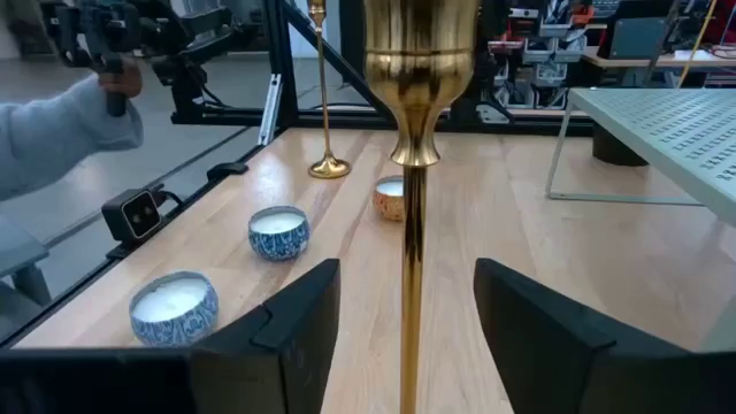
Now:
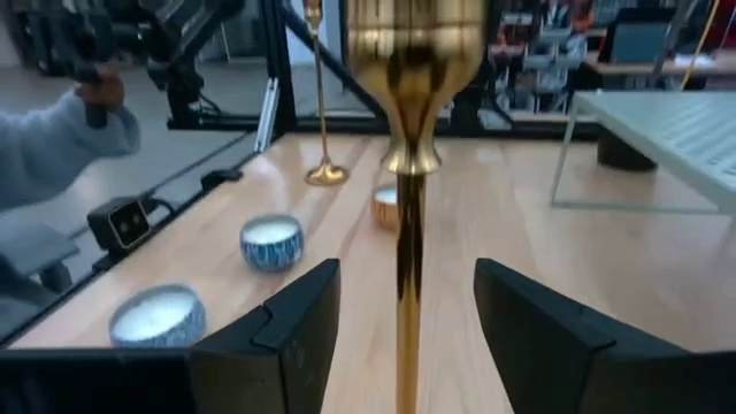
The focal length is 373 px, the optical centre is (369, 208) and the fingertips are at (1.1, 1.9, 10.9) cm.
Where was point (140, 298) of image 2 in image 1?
[156, 284]
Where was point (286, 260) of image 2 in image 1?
[293, 250]
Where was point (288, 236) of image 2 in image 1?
[294, 227]
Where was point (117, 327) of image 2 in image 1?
[137, 311]
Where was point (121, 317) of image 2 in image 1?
[139, 302]
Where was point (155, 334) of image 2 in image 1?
[174, 317]
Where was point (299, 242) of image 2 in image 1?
[305, 232]
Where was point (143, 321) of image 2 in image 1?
[160, 305]
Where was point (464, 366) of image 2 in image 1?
[461, 348]
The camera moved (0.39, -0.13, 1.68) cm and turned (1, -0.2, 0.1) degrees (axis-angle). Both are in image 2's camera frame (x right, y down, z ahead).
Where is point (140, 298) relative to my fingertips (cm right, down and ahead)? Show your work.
In image 1: (156, 284)
Lens distortion: small
With the camera's turn undone = (156, 284) rotated by (-1, 0.2, -0.1) degrees = (157, 291)
Disparity in x = 157 - 140 = 17 px
Pixels from centre = 157 - 369 = -212 px
Depth = (focal length * move right - pixels from centre * move ahead) / disparity = (373 * 0.39 - (-212) * 1.68) / 17 = (145.47 - (-356.16)) / 17 = 501.63 / 17 = 29.5 cm
Right of the camera ≈ -18.3 cm
Down from the camera ≈ 7.2 cm
Offset = (right, down, depth) - fingertips = (-18.3, 7.2, 29.5) - (1.1, 1.9, 10.9) = (-19.4, 5.3, 18.6) cm
Would closing now pinch that exact spot? no
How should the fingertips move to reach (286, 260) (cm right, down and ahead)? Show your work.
In image 1: (293, 250)
Lens distortion: small
With the camera's turn undone = (293, 250) rotated by (-1, 0.2, -0.1) degrees = (294, 257)
Disparity in x = 294 - 286 = 8 px, too small to triangulate
Depth ≈ 35.7 cm
Right of the camera = (x - centre x) * depth / focal length = (286 - 369) * 35.7 / 373 = -7.9 cm
Down from the camera = (y - centre y) * depth / focal length = (260 - 208) * 35.7 / 373 = 5.0 cm
Offset = (right, down, depth) - fingertips = (-7.9, 5.0, 35.7) - (1.1, 1.9, 10.9) = (-9.0, 3.1, 24.8) cm
Would closing now pinch that exact spot? no
